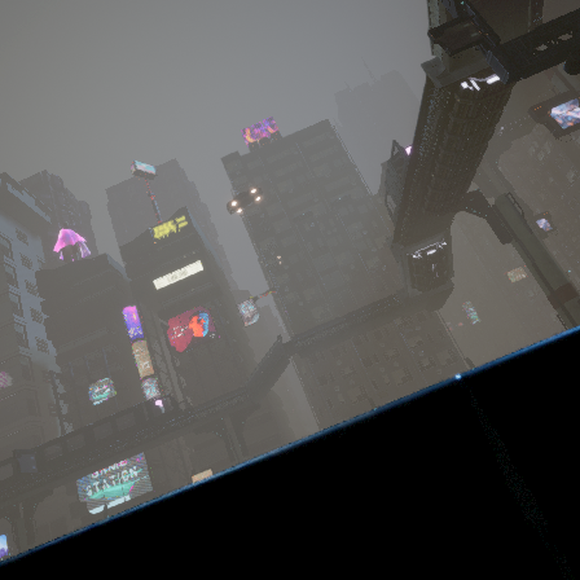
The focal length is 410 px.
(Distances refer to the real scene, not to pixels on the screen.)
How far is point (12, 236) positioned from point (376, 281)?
2680 inches

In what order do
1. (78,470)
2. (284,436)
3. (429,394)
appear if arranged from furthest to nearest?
1. (284,436)
2. (78,470)
3. (429,394)

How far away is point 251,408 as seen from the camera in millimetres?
44970

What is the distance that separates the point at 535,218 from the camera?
4856 centimetres

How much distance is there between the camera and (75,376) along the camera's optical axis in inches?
2281

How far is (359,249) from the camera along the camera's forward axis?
57741 millimetres

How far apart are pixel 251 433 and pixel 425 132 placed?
3891 centimetres

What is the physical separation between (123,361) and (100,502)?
19.4 metres

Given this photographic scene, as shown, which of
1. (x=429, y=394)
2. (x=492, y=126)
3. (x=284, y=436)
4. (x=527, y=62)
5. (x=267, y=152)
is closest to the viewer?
(x=429, y=394)

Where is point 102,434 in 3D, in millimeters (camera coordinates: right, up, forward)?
(-22668, -17539, 47988)

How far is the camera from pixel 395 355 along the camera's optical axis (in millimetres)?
52915

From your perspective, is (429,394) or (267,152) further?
(267,152)

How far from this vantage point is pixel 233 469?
51 centimetres

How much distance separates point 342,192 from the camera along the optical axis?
2487 inches

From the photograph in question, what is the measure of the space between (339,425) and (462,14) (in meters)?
23.0

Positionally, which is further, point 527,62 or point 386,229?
point 386,229

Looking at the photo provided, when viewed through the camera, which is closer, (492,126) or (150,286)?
(492,126)

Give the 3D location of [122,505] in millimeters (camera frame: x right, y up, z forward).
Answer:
(-21713, -27957, 50499)

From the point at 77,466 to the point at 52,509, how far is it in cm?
2367

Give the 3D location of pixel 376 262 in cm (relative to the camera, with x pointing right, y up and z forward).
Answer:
(1152, 353, 5669)

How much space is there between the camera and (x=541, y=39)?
1827cm

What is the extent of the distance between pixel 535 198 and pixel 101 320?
74459 mm

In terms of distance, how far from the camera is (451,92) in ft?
77.3
